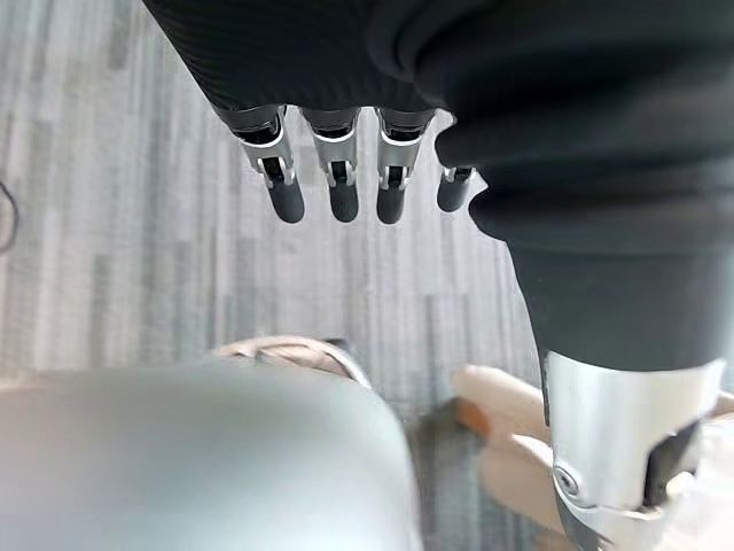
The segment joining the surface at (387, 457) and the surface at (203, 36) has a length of 19.3 centimetres.
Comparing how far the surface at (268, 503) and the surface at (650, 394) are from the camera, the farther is the surface at (268, 503).
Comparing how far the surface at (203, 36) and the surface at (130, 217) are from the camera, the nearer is the surface at (203, 36).
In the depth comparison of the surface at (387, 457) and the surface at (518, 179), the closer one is the surface at (518, 179).
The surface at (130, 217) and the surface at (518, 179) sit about 71.4 centimetres from each other.
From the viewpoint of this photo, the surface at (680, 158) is 4.8 centimetres away.
